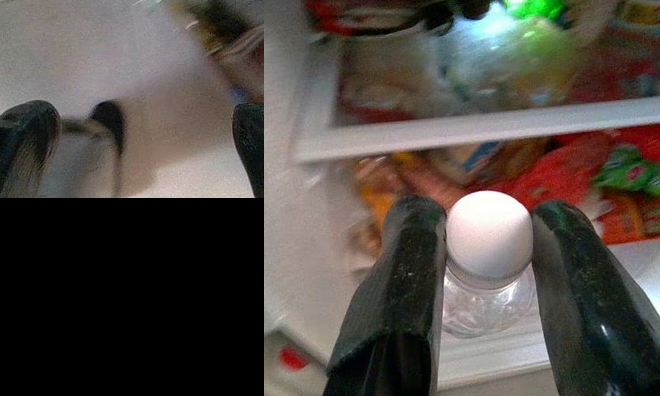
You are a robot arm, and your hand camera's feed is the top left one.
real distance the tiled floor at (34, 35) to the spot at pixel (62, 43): 5.6 cm
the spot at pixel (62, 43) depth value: 62.3 cm
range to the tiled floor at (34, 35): 62.0 cm
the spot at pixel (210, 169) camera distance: 63.4 cm
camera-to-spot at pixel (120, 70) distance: 63.2 cm
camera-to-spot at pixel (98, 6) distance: 61.3 cm
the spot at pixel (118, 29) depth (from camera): 62.1 cm
